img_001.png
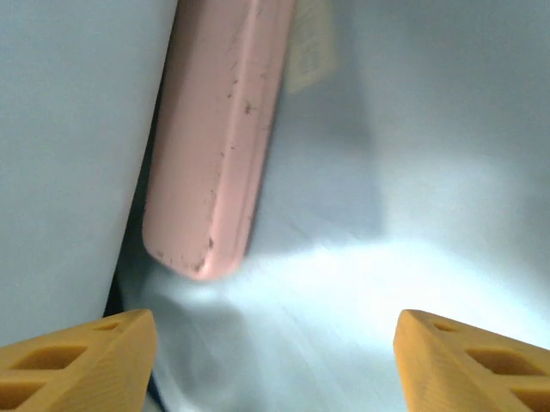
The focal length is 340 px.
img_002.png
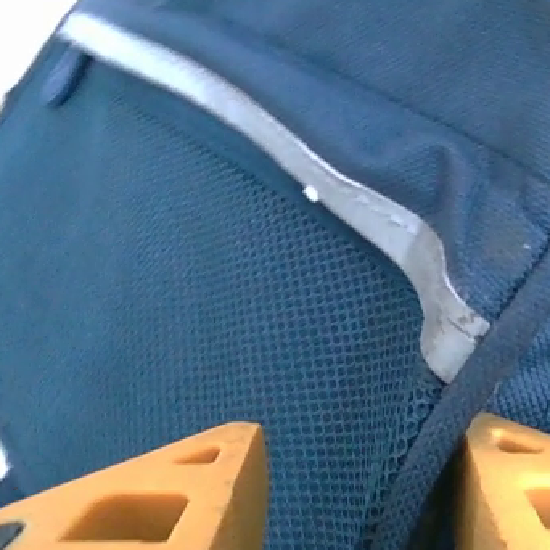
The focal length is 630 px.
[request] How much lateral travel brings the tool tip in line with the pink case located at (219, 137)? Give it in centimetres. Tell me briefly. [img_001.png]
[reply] 2.6 cm left.
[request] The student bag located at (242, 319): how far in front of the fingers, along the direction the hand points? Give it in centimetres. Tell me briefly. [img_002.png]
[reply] About 2.8 cm along the axis.
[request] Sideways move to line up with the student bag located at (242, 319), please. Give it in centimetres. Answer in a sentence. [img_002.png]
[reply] That's 2.0 cm left.
